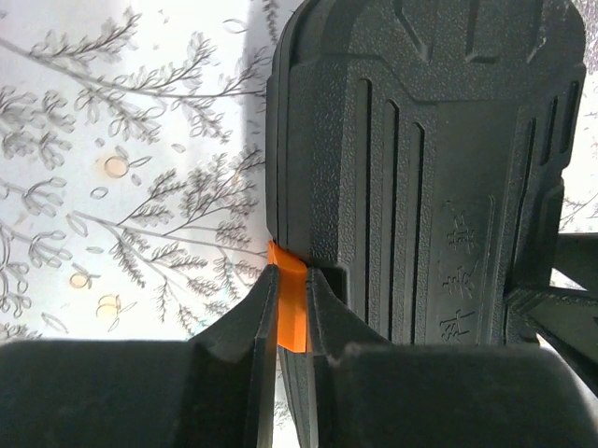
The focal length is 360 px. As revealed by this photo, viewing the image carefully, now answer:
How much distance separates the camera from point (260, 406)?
69mm

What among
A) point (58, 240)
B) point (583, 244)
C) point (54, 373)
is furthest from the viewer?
point (583, 244)

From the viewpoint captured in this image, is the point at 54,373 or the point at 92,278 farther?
the point at 92,278

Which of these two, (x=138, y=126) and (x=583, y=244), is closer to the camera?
(x=138, y=126)

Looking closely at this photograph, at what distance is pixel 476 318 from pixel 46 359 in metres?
0.180

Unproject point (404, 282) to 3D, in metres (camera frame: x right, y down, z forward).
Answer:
(0.043, 0.022, 0.152)

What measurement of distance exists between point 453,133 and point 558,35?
0.063 m

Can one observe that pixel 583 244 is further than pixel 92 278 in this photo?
Yes

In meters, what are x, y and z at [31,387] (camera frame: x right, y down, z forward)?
(-0.023, 0.014, 0.031)

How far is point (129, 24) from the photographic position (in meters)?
0.147

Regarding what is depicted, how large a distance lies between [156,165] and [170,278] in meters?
0.055

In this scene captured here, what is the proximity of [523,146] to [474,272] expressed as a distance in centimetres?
5.9

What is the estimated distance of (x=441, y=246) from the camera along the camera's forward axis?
154 millimetres

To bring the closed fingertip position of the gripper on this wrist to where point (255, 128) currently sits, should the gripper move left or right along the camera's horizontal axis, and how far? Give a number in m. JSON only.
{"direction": "left", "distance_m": 0.019}

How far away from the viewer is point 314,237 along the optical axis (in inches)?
5.29

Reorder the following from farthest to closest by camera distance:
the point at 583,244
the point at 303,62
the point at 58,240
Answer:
the point at 583,244 > the point at 58,240 > the point at 303,62

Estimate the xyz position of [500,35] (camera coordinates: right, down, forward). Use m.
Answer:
(0.075, -0.073, 0.136)

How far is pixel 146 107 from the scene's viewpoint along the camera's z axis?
6.16 inches

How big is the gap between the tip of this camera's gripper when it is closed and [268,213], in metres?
0.036

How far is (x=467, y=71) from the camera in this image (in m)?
0.135

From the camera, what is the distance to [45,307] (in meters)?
0.161

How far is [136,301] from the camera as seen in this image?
0.176 m

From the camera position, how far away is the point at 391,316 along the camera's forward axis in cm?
15.5

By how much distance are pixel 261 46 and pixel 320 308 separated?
0.130m

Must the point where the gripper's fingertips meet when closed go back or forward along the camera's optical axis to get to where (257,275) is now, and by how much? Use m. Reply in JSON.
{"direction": "forward", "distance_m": 0.048}

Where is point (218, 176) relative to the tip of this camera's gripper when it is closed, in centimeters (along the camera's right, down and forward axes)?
(-3.6, -4.4, 2.6)

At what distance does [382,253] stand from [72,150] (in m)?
0.134
